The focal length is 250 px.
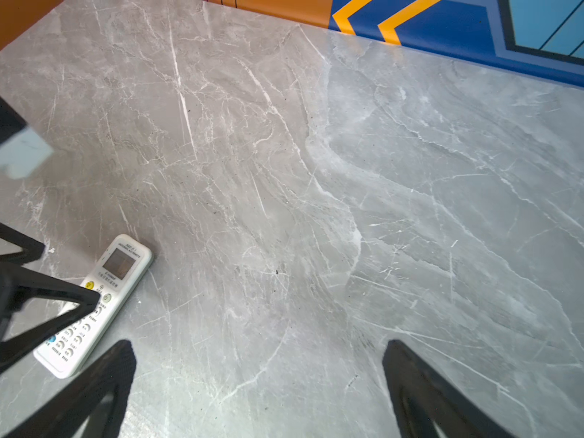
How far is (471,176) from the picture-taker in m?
0.335

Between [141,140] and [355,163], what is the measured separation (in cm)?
30.5

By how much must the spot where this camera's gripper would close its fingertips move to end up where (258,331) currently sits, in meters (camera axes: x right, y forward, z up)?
(-0.022, 0.156, -0.059)

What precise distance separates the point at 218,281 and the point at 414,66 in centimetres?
42.5

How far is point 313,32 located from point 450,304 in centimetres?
44.4

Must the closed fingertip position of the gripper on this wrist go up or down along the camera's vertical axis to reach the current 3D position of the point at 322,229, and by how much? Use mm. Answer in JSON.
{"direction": "up", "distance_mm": 37}

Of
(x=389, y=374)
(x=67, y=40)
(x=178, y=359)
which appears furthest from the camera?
(x=67, y=40)

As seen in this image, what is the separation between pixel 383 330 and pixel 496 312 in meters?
0.113

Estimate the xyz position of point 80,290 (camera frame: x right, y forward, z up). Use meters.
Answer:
(-0.157, 0.166, -0.050)

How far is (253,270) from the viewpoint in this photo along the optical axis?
27.4cm

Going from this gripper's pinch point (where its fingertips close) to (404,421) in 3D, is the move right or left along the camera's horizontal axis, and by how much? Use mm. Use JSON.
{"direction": "right", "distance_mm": 50}

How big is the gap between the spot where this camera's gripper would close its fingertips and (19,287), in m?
0.145

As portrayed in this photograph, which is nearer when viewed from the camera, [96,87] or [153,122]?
[153,122]

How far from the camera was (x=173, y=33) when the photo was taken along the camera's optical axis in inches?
17.02

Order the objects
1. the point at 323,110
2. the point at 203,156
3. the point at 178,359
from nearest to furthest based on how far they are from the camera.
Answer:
the point at 178,359, the point at 203,156, the point at 323,110

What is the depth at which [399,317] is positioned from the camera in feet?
0.871

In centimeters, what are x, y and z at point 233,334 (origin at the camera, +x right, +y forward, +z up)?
(-6.0, 24.9, -11.0)

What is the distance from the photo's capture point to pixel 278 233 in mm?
293

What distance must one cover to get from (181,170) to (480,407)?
390 mm

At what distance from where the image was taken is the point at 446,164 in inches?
13.38

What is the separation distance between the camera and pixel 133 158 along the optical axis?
1.061 ft

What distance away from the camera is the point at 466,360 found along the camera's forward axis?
10.02 inches

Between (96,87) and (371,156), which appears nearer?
(371,156)

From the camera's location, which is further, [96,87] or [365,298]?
[96,87]

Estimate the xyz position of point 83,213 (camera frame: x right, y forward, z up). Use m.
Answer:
(-0.272, 0.289, 0.007)

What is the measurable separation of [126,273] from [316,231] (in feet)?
0.704

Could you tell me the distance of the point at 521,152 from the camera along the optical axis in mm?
351
